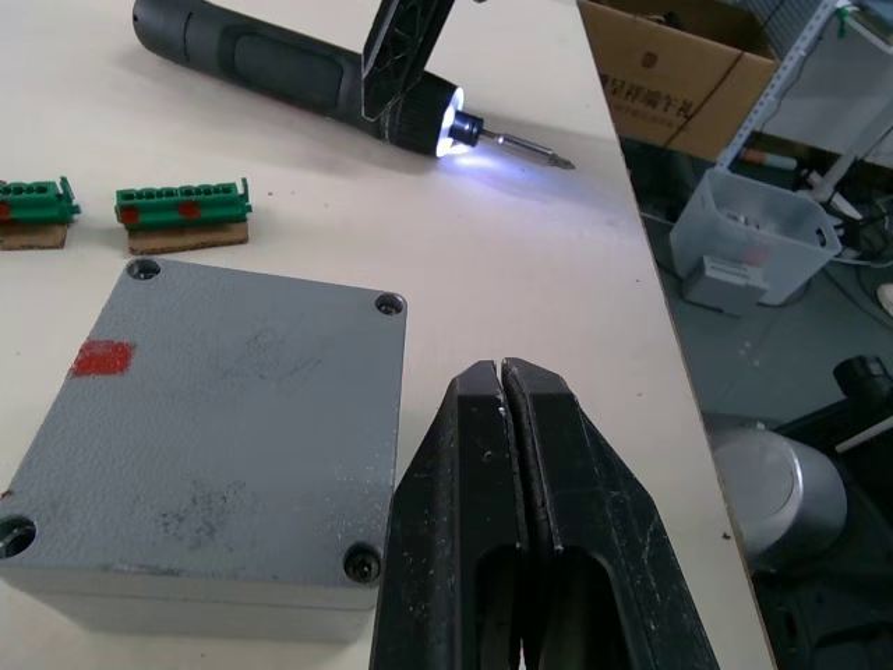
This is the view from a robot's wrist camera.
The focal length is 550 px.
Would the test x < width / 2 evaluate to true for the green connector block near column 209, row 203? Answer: Yes
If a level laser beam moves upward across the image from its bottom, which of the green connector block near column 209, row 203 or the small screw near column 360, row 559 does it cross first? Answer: The small screw
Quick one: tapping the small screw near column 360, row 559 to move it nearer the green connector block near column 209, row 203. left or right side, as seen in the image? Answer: Right
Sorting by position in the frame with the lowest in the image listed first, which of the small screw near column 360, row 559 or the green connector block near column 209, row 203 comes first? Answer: The small screw
